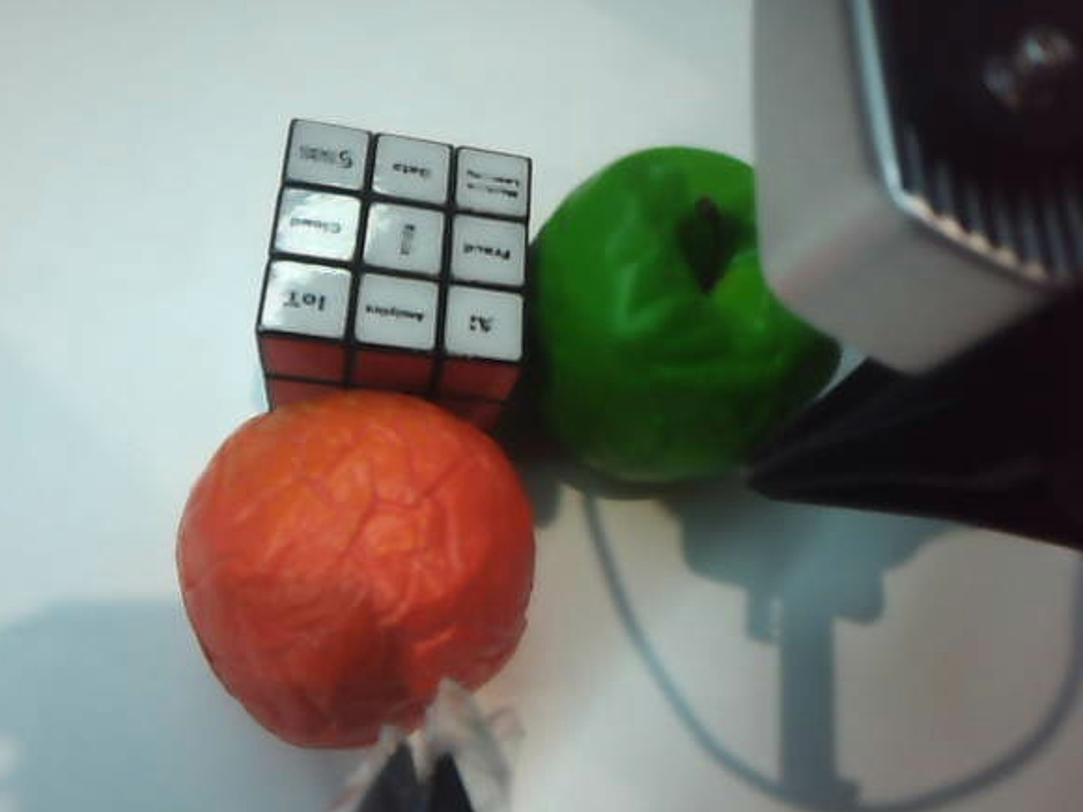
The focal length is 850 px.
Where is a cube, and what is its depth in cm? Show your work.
Position in the image: (396, 269)
Opposite edges: (270, 261), (525, 286)
Size in pixels = √((525 − 270)² + (286 − 261)²) = 256 px
Real size ≈ 5.5 cm
Depth = focal length × real size ÷ size in pixels = 850 × 5.5 ÷ 256 = 18.3 cm
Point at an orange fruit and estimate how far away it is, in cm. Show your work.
Position in the image: (359, 536)
Opposite edges: (193, 622), (525, 502)
Size in pixels = √((525 − 193)² + (622 − 502)²) = 353 px
Real size ≈ 6.7 cm
Depth = focal length × real size ÷ size in pixels = 850 × 6.7 ÷ 353 = 16.1 cm
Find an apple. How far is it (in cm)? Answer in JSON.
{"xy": [675, 359], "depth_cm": 18.1}
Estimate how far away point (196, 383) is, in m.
0.225
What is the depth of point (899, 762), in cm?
22.5
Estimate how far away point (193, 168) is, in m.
0.248
